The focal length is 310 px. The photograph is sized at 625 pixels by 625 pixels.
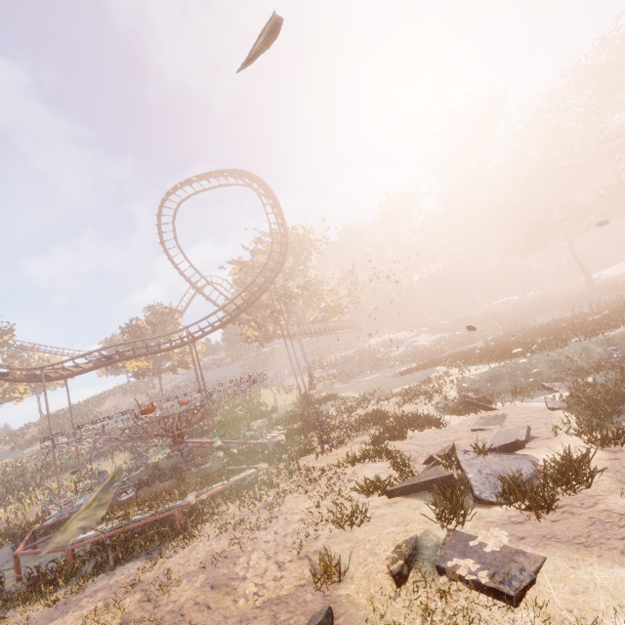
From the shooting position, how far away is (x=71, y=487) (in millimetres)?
23172

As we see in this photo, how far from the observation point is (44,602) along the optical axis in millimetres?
7434

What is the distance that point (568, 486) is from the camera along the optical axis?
630 centimetres

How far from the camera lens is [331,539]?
276 inches

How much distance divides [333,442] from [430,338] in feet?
127

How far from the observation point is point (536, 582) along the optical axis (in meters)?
4.41

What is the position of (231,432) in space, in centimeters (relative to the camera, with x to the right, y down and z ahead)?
(-690, 1024, 2675)

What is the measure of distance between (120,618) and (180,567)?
1.40 metres

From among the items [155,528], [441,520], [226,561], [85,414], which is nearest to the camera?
[441,520]

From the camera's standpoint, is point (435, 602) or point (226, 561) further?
point (226, 561)

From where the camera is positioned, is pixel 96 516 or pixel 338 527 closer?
pixel 96 516

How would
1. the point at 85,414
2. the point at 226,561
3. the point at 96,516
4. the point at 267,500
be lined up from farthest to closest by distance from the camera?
1. the point at 85,414
2. the point at 267,500
3. the point at 226,561
4. the point at 96,516

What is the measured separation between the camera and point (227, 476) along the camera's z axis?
1331cm

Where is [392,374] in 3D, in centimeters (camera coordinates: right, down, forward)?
(768, 598, 3016)

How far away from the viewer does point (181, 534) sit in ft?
28.7

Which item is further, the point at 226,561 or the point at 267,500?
the point at 267,500

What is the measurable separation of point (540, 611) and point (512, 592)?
0.32 metres

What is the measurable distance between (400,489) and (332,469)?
3393 millimetres

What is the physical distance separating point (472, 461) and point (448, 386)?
8.59 metres

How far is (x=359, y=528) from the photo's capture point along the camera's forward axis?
719 cm

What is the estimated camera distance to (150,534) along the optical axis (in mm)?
9070

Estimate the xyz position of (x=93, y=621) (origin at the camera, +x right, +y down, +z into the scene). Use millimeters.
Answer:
(-4327, 6101, 6168)

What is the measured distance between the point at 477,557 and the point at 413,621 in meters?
1.51
